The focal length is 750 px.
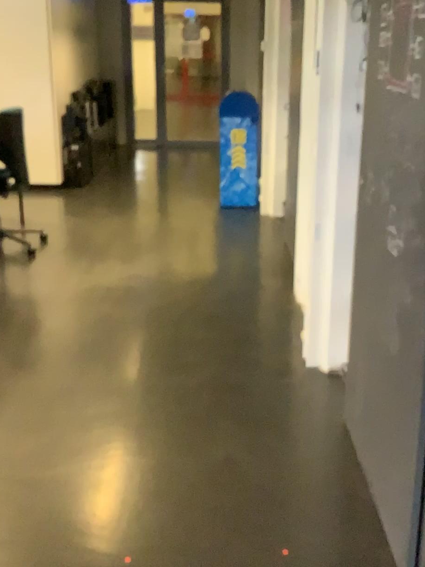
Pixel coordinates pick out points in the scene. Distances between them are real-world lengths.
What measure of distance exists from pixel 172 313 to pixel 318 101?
160 cm

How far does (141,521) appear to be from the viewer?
2.56 metres

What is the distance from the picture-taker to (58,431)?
123 inches

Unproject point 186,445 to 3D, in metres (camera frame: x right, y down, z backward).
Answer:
(-0.10, 0.64, -3.02)

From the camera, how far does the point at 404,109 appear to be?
219 centimetres

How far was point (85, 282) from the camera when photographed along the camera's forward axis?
4764mm

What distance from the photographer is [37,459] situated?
2936mm

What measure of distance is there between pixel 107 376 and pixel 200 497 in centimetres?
108

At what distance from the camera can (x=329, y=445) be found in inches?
118

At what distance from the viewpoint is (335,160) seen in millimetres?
3221

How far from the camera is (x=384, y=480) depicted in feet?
8.28

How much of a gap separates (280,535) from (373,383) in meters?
0.60

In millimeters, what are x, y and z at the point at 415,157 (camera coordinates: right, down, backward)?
(571, -354, -2062)

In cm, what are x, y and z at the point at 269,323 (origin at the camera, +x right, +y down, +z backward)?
(33, 23, -426)

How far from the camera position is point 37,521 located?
2.58 metres
